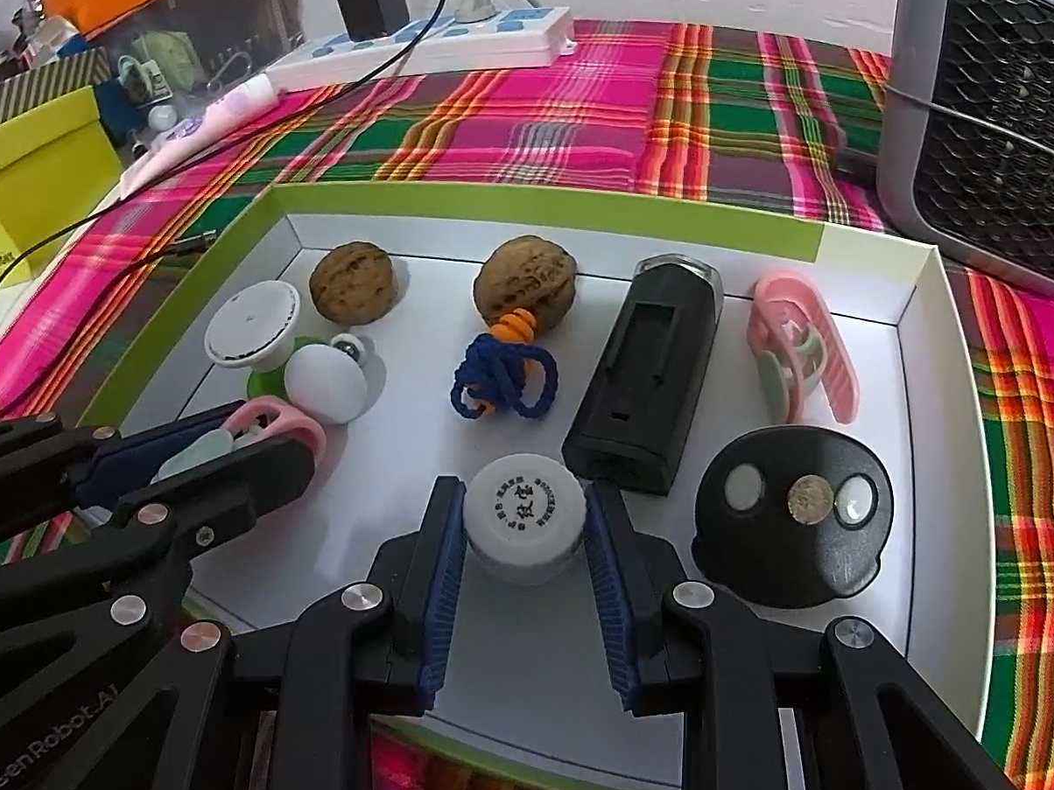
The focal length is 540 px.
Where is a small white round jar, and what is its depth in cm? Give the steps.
Position in the image: (524, 516)
Endpoints: (474, 550), (574, 478)
Apparent size = √((574 - 474)² + (550 - 478)²) = 123 px
Physical size ≈ 2.6 cm
Distance from the camera = focal length × physical size / apparent size = 540 × 2.6 / 123 = 11.4 cm
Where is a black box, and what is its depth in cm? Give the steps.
Position in the image: (647, 376)
Endpoints: (601, 356), (700, 390)
Apparent size = √((700 - 601)² + (390 - 356)²) = 105 px
Physical size ≈ 2.6 cm
Distance from the camera = focal length × physical size / apparent size = 540 × 2.6 / 105 = 13.4 cm
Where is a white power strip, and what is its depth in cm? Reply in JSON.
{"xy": [437, 44], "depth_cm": 32.3}
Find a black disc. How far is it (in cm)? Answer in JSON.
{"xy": [796, 516], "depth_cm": 9.7}
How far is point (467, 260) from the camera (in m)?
0.188
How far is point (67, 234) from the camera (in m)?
0.307
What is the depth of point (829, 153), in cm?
21.5
